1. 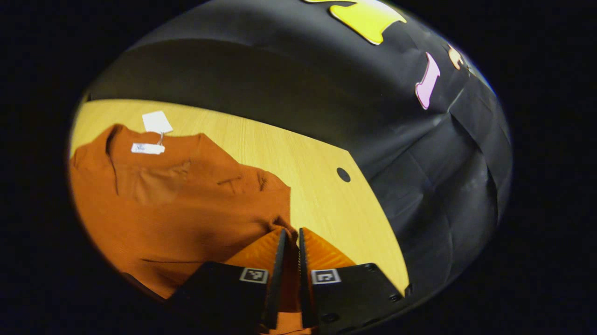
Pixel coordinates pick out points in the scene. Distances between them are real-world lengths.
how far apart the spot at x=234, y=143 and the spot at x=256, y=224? 6.1 inches
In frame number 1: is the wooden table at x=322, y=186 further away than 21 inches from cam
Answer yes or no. No
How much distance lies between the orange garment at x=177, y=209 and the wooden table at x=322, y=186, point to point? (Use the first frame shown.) 9.4 inches
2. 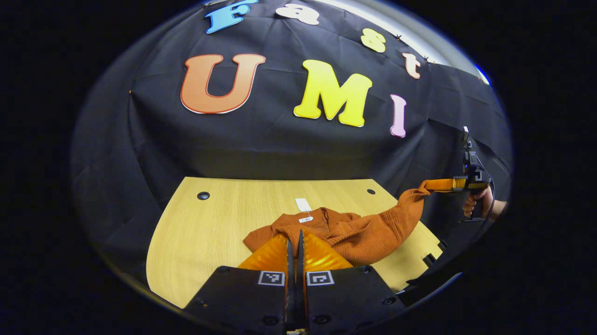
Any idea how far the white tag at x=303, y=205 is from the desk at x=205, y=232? 14.0 inches
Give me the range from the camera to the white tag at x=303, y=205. 21.2 inches
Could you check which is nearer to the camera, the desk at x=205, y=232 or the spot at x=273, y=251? The spot at x=273, y=251
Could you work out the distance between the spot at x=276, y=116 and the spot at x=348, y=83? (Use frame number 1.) 6.9 inches
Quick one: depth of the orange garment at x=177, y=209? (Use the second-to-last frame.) 4.4 inches
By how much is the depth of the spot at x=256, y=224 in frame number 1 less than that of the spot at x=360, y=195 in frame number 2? 20.0 inches
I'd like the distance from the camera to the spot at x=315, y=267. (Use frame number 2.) 3.2 inches
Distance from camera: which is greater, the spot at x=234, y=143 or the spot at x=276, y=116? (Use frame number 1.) The spot at x=276, y=116
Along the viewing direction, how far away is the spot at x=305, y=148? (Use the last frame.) 23.7 inches
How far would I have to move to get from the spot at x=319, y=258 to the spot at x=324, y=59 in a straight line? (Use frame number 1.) 12.2 inches
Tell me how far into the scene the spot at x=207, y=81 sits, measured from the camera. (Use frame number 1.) 7.0 inches
